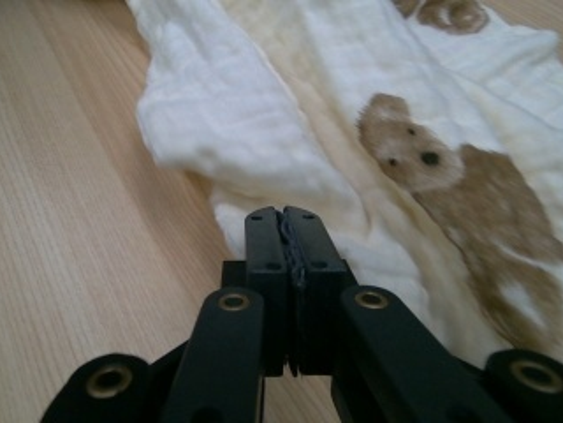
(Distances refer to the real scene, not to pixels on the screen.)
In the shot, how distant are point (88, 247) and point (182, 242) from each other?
0.113 ft

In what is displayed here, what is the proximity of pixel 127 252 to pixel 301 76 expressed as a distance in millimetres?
94

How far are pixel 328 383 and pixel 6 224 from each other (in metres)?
0.129

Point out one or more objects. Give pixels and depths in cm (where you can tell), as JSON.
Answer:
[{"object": "cloth", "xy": [254, 115], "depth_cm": 11.8}, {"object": "printed bear", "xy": [410, 145]}]

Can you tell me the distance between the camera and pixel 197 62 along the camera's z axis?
14.5 cm

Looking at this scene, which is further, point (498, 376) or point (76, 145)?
point (76, 145)

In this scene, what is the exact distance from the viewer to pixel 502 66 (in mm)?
171

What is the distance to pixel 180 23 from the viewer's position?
161mm

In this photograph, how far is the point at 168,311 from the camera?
12.2 cm

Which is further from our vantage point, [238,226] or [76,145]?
[76,145]

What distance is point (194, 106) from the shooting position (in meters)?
0.127

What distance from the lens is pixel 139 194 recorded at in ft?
0.467

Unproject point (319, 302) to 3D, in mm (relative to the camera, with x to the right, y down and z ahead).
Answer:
(7, 18, 76)

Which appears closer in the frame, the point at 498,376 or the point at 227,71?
the point at 498,376

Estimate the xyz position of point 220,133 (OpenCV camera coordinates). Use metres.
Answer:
(-0.019, -0.024, 0.114)

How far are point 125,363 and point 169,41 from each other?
0.141m

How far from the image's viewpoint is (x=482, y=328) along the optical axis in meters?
0.095

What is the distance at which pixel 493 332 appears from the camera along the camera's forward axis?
9.4cm
